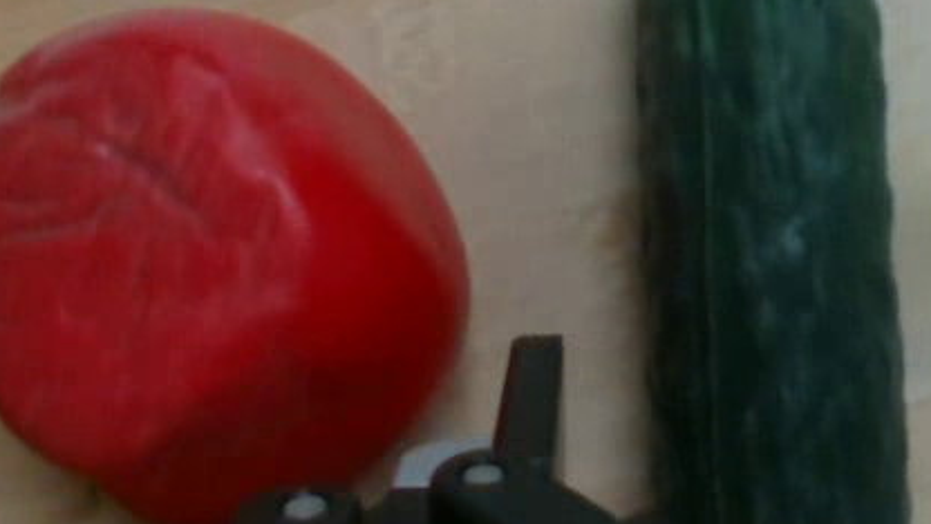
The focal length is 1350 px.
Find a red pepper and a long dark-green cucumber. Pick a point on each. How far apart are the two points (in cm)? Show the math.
Red pepper: pixel (184, 260), depth ≈ 18.2 cm
Long dark-green cucumber: pixel (775, 245), depth ≈ 19.3 cm
Offset in the image plane ≈ 8.0 cm
Depth offset = 19.3 - 18.2 = 1.1 cm
Total distance = √(offset in the image plane² + depth offset²) = √(8.0² + 1.1²) = 8.1 cm
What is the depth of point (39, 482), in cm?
24.4
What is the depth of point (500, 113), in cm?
24.3
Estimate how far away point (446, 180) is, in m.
0.243
